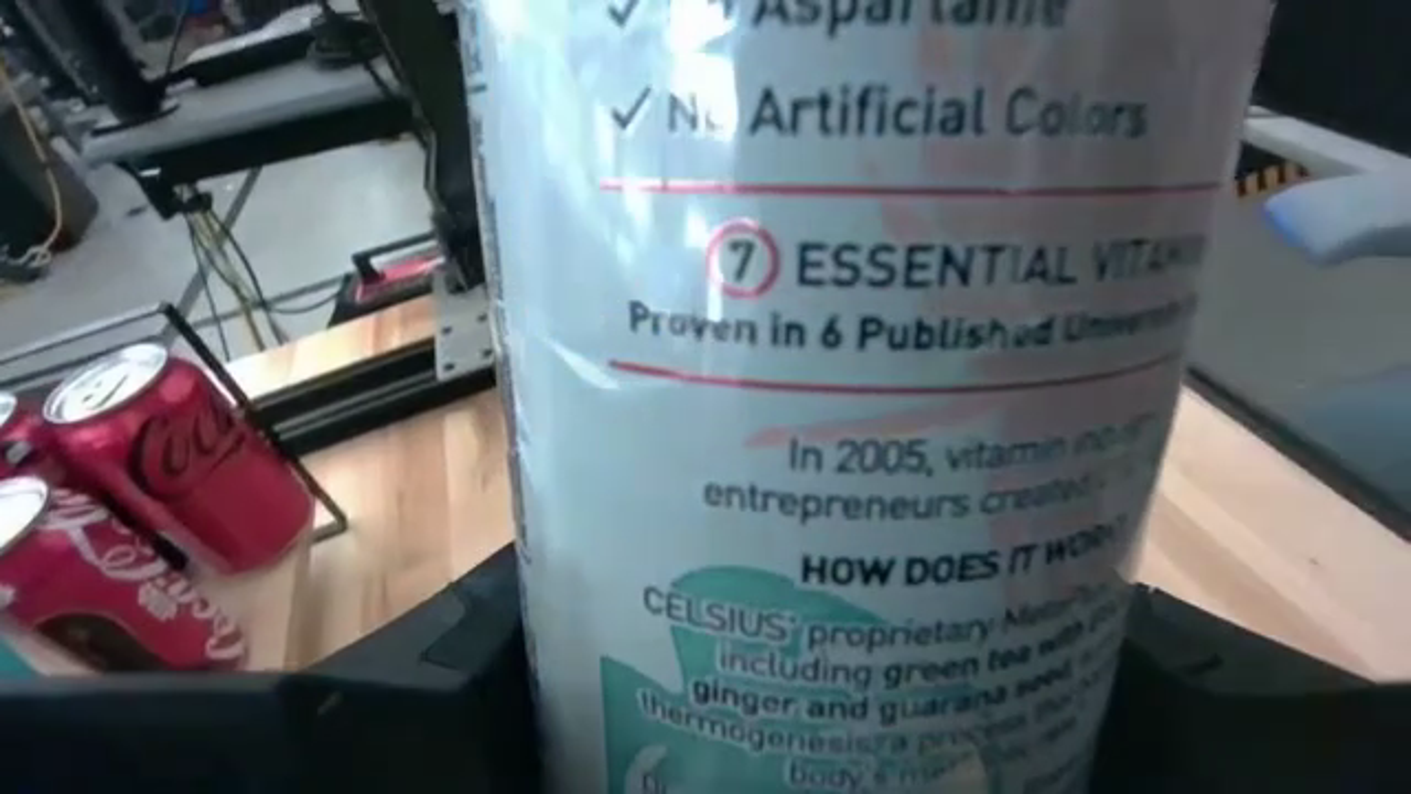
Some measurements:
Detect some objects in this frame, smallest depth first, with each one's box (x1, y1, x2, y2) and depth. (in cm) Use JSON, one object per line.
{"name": "red Coca-Cola can", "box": [0, 476, 245, 670], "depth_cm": 27.0}
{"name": "red Coca-Cola can", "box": [0, 393, 66, 483], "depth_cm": 32.2}
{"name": "red Coca-Cola can", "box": [44, 344, 313, 573], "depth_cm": 32.6}

